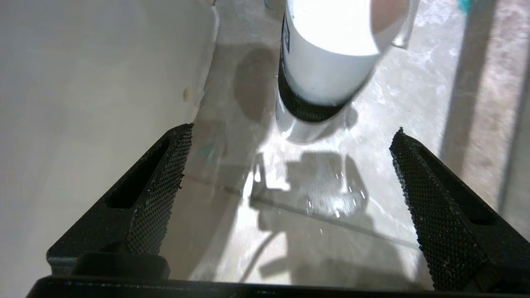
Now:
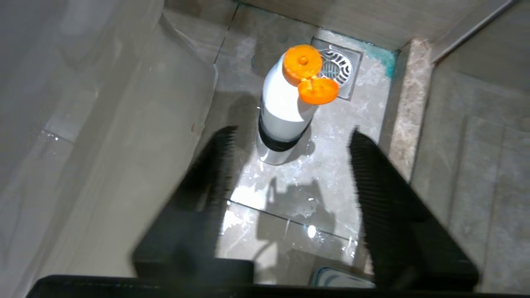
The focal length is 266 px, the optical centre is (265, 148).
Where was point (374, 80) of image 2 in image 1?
[442, 17]
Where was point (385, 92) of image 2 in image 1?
[459, 34]
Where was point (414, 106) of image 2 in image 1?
[514, 48]
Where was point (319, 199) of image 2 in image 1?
[364, 190]
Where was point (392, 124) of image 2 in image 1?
[477, 78]
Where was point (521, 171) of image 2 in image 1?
out of view
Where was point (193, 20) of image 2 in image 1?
out of view
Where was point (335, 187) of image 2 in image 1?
[387, 172]
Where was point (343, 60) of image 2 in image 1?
out of view
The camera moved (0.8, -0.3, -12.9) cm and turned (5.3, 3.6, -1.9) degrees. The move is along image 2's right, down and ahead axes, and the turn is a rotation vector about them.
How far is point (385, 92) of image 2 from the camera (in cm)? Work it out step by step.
Match in image 1: (459, 34)
Lens distortion: small
Corrected for the turn = (459, 34) rotated by (-5.3, -3.6, 1.9) degrees = (432, 72)
Disparity in x = 432 - 385 = 47 px
Pixels from centre = 432 - 265 = 167 px
Depth = (focal length · move right - pixels from centre · move ahead) / disparity = (266 · 0.8 - 167 · (-12.9)) / 47 = (212.8 - (-2154.3)) / 47 = 2367.1 / 47 = 50.4 cm
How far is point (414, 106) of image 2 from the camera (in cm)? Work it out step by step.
Match in image 1: (514, 48)
Lens distortion: too large to triangulate
Depth ≈ 44.3 cm
